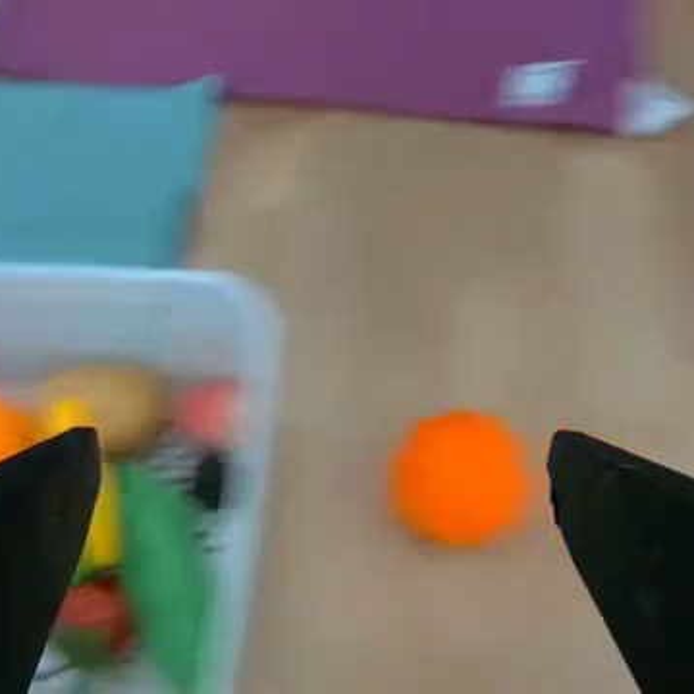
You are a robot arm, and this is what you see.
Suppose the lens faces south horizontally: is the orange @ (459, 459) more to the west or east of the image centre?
west
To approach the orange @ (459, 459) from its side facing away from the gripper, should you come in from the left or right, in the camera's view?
right
